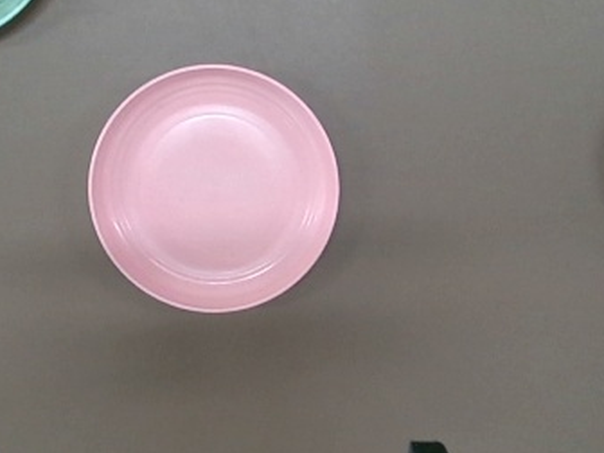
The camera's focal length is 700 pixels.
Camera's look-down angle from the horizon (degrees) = 78
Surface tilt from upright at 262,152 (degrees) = 88
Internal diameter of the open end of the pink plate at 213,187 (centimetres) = 18.5
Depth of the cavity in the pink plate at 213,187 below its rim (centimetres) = 2.1
